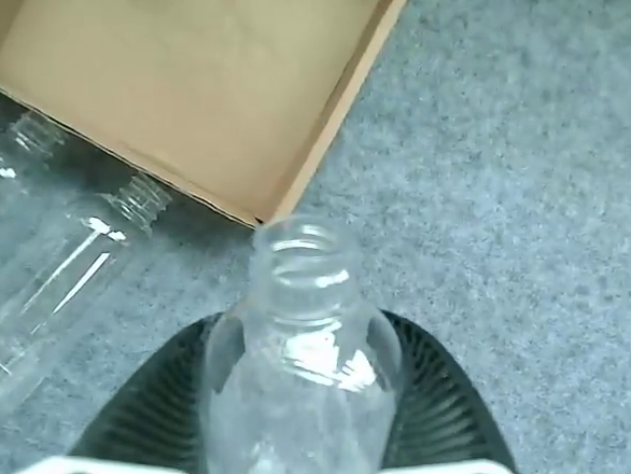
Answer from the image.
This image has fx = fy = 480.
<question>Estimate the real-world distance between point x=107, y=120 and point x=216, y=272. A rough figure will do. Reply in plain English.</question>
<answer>That's roughly 9 centimetres.</answer>
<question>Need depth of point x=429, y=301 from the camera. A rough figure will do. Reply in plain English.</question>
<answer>Roughly 25 centimetres from the viewpoint.</answer>
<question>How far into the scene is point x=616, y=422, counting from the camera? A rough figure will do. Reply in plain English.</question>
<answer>Maybe 27 centimetres.</answer>
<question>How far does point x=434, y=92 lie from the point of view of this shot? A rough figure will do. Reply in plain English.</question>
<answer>Depth: 25 centimetres.</answer>
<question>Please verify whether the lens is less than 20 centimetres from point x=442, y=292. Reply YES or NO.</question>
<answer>NO</answer>
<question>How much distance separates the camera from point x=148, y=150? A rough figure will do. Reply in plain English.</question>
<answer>23 centimetres, roughly.</answer>
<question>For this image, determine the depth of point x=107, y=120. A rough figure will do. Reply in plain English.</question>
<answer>Its depth is about 23 centimetres.</answer>
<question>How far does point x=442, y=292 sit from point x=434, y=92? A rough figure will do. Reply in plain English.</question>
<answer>Somewhere around 10 centimetres.</answer>
